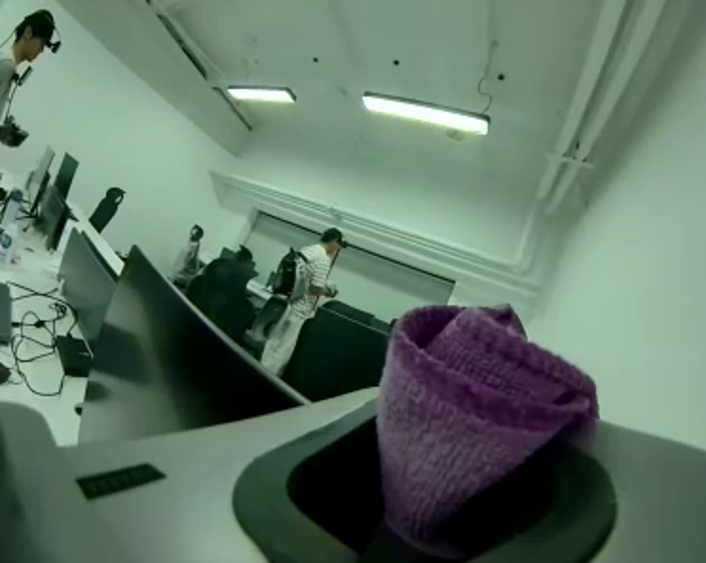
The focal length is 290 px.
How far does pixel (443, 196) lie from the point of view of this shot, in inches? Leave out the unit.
138.5
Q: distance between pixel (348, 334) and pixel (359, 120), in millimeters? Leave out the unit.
3230
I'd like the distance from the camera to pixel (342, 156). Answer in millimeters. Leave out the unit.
4267
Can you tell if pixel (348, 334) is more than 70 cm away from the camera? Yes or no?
Yes
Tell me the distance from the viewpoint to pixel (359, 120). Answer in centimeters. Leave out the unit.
369.0
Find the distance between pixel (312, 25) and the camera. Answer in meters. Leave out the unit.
2.432
